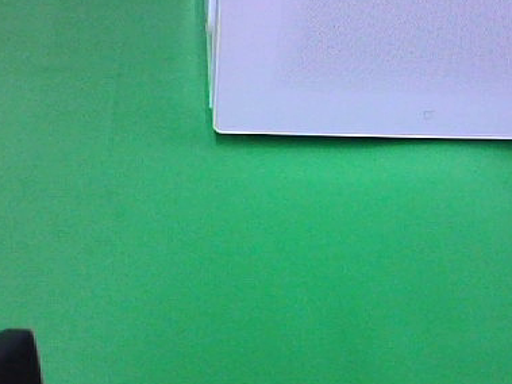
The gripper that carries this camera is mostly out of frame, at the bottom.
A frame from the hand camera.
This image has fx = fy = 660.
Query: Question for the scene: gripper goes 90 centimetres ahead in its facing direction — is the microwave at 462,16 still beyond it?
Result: no
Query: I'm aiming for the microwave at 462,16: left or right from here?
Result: right
